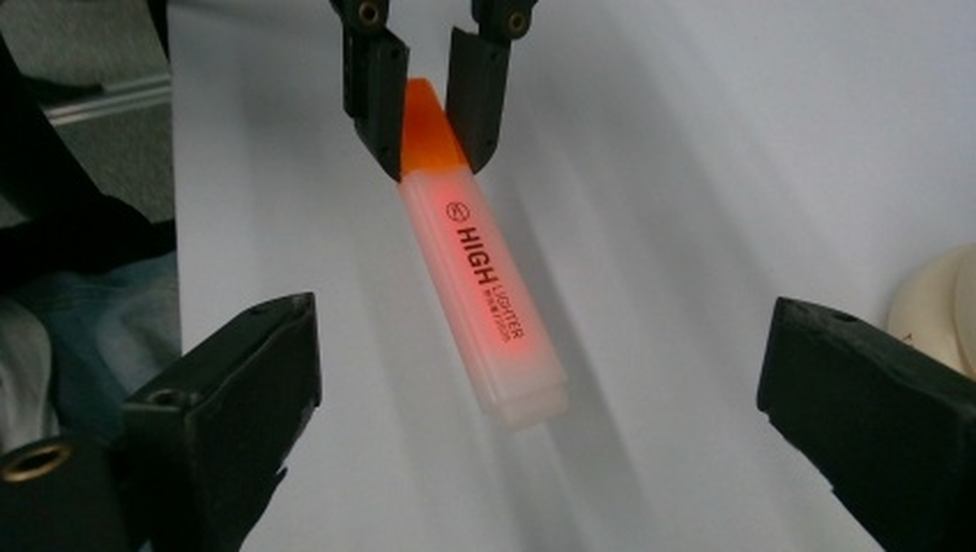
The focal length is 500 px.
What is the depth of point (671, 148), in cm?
25.4
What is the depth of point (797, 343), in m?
0.083
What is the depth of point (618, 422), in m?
0.198
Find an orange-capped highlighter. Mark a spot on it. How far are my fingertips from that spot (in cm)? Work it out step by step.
Where the fingertips would meet: at (526, 305), depth ~ 11.2 cm
Orange-capped highlighter: at (516, 373), depth ~ 13.3 cm
Forward = object depth - fingertip depth = 13.3 - 11.2 = 2.1 cm
Right of the fingertips ~ -0.1 cm
Down from the fingertips ~ 1.9 cm
Distance = sqrt(forward**2 + right**2 + down**2) = sqrt(2.1**2 + (-0.1)**2 + 1.9**2) = 2.8 cm
